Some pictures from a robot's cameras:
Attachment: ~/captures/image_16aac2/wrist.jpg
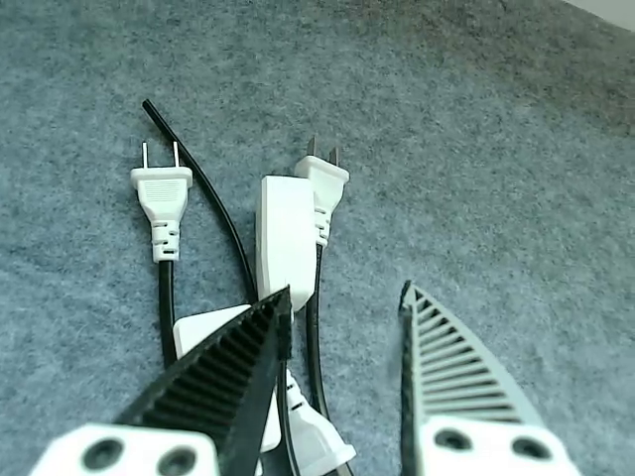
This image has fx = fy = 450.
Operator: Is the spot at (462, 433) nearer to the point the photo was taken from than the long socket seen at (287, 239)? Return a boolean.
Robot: True
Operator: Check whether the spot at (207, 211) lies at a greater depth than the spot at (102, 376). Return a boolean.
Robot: True
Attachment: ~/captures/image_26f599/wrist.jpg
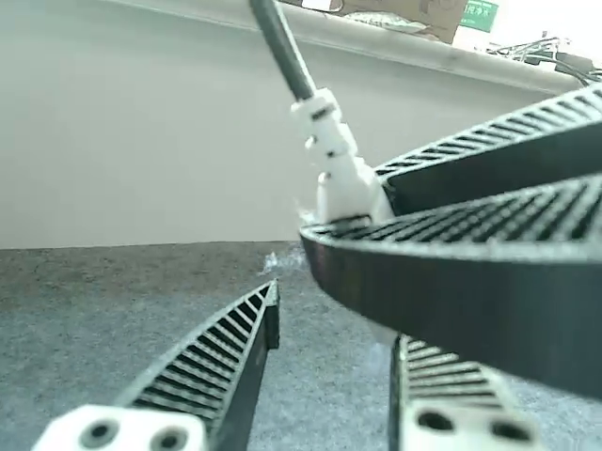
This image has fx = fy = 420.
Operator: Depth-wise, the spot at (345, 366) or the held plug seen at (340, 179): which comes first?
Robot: The held plug seen at (340, 179).
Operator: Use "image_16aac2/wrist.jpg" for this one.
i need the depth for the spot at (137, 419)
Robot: About 0.081 m.
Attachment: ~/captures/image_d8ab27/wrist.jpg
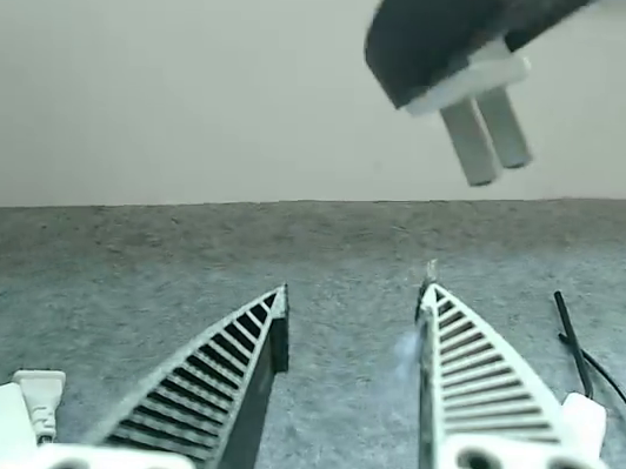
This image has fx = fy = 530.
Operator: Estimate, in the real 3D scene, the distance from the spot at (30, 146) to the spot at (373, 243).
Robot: About 0.285 m.
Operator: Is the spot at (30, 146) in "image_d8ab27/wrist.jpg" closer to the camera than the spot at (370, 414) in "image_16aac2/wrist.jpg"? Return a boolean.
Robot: False
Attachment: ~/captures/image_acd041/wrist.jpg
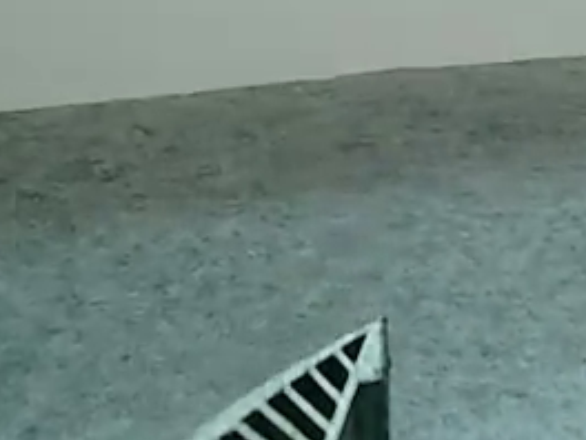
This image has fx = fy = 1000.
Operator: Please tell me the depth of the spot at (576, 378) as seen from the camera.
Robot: About 0.307 m.
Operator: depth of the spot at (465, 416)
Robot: About 0.296 m.
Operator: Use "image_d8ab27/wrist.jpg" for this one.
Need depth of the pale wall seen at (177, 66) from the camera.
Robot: About 0.415 m.
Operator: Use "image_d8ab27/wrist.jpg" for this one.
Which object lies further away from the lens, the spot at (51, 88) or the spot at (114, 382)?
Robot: The spot at (51, 88).
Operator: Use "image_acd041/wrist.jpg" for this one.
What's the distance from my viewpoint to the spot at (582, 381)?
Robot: About 0.306 m.
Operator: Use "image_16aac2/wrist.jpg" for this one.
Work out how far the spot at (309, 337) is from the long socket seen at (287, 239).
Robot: About 0.042 m.
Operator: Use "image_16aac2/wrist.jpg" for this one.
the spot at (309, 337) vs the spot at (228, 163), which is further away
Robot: The spot at (228, 163).
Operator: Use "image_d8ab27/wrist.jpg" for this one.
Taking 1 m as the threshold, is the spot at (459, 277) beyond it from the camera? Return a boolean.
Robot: False
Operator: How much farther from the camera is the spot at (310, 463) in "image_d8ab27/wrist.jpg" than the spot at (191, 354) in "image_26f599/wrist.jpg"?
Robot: 0.156 m.
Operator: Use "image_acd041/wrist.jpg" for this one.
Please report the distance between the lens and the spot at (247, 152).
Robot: About 0.430 m.
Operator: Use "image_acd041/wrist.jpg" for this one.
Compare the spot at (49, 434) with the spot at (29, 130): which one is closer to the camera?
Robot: The spot at (49, 434).
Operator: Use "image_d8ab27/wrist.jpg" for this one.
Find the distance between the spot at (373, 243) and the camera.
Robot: About 0.454 m.
